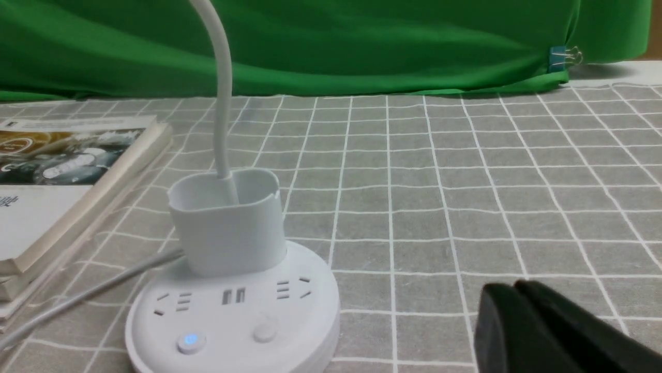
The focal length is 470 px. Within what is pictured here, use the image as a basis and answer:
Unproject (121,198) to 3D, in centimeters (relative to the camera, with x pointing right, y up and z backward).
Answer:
(-20.7, -0.3, -44.6)

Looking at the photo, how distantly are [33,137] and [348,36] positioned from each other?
1.242 ft

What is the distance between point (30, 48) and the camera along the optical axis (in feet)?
2.158

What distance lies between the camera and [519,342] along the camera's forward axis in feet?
0.282

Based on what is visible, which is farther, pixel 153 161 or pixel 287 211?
pixel 153 161

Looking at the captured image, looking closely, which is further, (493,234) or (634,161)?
(634,161)

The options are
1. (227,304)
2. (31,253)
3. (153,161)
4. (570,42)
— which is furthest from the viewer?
(570,42)

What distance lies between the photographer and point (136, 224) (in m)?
0.414

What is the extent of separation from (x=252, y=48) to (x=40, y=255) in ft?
1.245

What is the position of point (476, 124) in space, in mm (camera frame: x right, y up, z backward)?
(154, 80, -534)

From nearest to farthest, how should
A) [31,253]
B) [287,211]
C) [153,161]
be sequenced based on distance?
1. [31,253]
2. [287,211]
3. [153,161]

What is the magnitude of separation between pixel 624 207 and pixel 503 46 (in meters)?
0.279

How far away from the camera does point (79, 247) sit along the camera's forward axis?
15.39 inches

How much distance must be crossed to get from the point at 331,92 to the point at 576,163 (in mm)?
320

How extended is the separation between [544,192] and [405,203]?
12.2 centimetres

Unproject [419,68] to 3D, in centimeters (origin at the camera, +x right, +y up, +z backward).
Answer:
(10.3, 16.4, -61.2)

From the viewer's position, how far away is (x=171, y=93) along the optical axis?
0.663 meters

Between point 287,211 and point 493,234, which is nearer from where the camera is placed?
point 493,234

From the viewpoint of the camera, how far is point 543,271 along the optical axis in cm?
33.5

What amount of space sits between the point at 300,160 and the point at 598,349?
428 mm

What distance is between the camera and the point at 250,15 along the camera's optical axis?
0.601 meters

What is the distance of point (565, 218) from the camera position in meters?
0.382

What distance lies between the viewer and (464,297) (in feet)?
1.046
